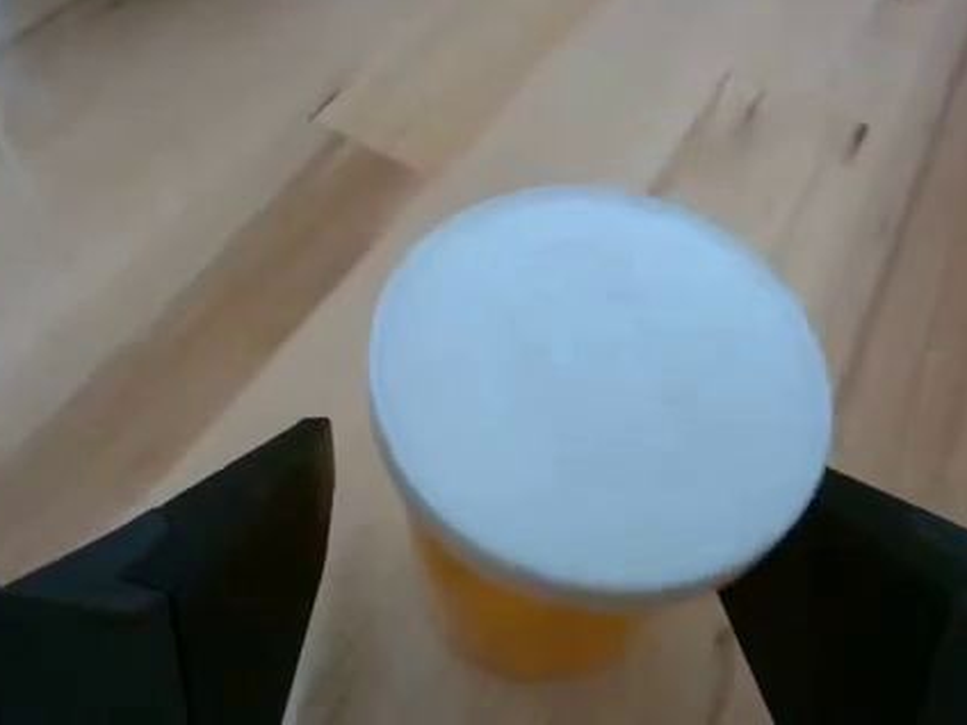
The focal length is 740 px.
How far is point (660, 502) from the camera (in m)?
0.067
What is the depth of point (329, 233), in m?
0.173
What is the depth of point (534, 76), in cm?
20.6
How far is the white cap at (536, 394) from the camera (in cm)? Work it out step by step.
Physical size ~ 4.5 cm
Opposite edges: (372, 394), (829, 394)
Size in pixels = 829 - 372 = 457 px
Depth = focal length * physical size / size in pixels = 740 * 4.5 / 457 = 7.3 cm
